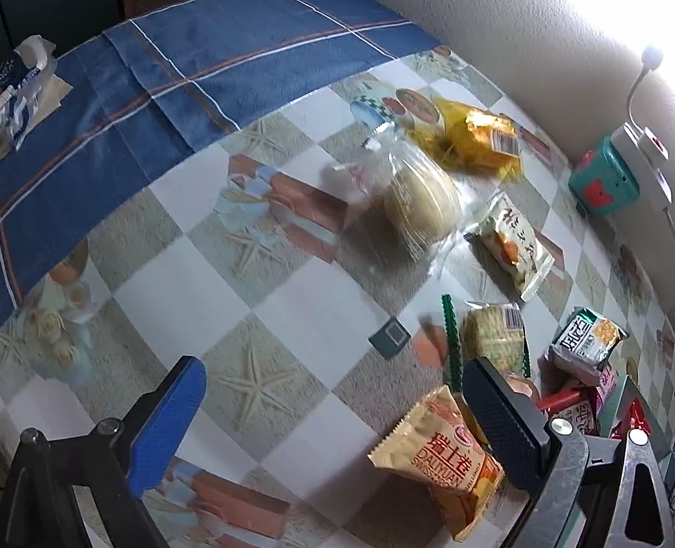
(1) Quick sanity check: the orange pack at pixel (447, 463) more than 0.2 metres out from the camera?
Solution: No.
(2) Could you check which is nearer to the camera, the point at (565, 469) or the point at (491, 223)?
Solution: The point at (565, 469).
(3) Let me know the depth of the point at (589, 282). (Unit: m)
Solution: 0.283 metres.
